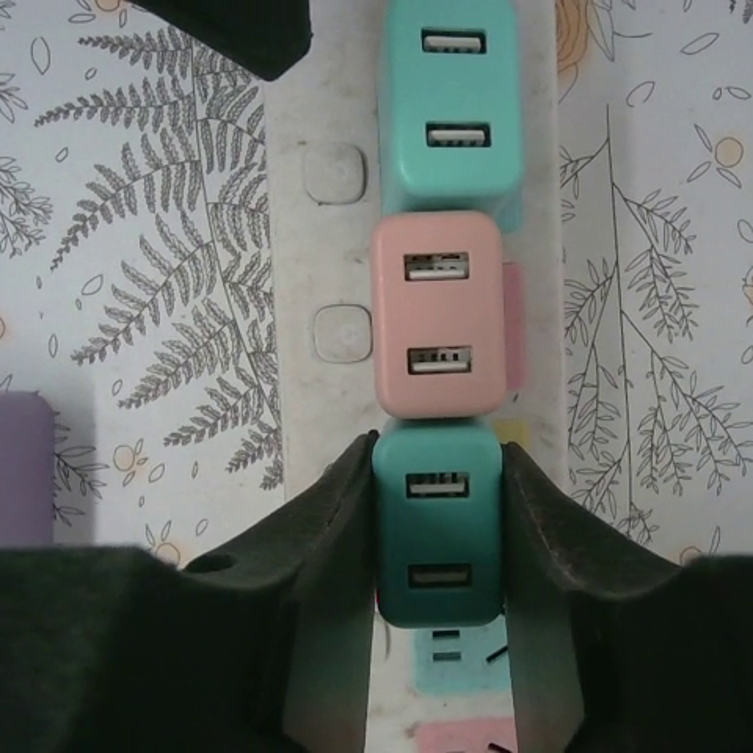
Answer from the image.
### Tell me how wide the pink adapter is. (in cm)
2.5 centimetres.

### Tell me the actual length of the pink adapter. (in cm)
3.9 centimetres.

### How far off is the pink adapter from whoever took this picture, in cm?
12.0 centimetres.

